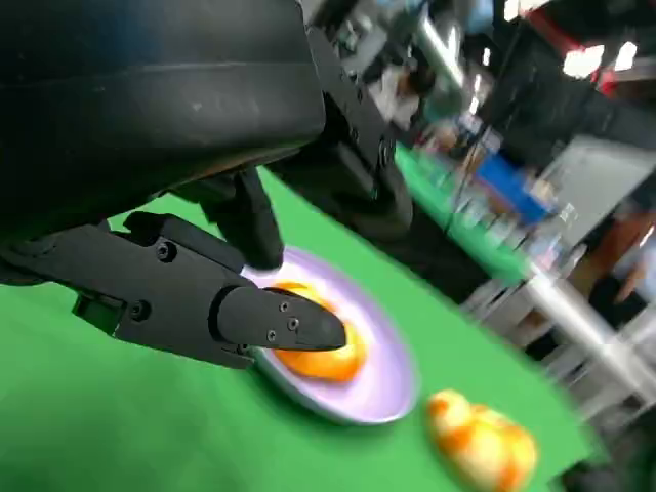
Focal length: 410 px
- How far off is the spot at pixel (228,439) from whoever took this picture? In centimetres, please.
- About 22.9 centimetres
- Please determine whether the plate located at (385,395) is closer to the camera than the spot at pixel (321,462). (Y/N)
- N
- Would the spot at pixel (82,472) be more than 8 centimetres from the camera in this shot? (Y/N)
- Y
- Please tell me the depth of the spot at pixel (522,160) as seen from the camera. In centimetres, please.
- About 230.5 centimetres
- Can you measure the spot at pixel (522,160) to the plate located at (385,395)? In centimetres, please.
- About 230.3 centimetres
